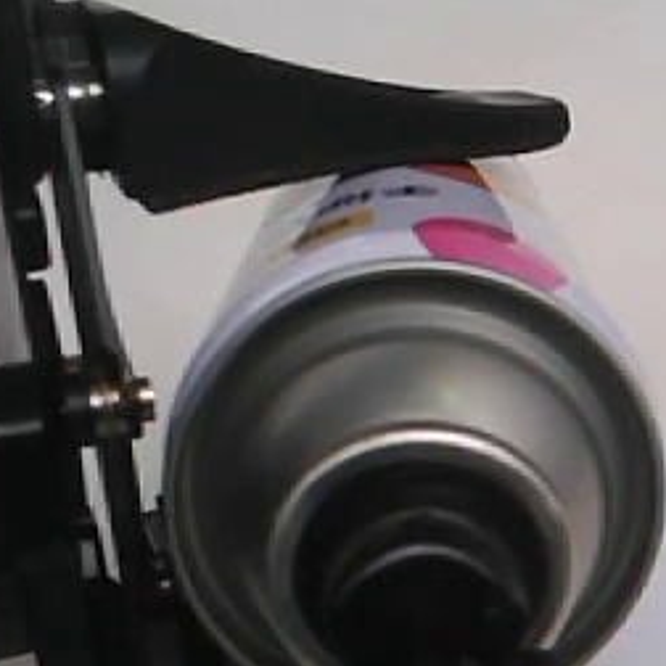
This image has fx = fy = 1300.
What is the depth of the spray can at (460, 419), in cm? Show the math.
Physical size ≈ 5.5 cm
Opposite edges: (165, 480), (638, 383)
Size in pixels = √((638 - 165)² + (480 - 383)²) = 483 px
Distance from the camera = focal length · physical size / size in pixels = 1300 · 5.5 / 483 = 14.8 cm
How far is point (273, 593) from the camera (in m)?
0.15
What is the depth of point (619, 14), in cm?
49.4
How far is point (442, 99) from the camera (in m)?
0.20
